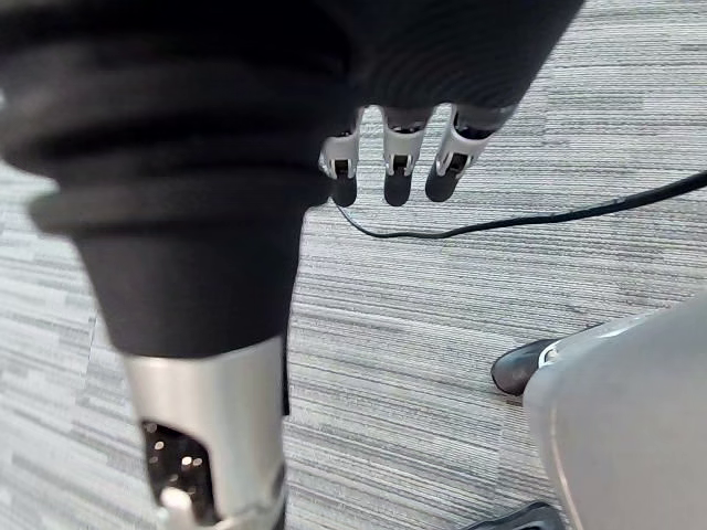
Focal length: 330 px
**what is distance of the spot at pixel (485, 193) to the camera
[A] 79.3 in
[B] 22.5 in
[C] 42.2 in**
[B]

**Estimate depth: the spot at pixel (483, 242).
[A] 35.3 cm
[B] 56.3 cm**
[B]

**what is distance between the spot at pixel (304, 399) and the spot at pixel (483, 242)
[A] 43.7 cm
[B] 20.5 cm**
[A]

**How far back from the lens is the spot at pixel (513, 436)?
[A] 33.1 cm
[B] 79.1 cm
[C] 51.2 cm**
[C]

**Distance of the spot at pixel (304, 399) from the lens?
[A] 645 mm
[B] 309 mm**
[A]

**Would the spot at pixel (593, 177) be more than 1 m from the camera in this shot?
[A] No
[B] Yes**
[A]

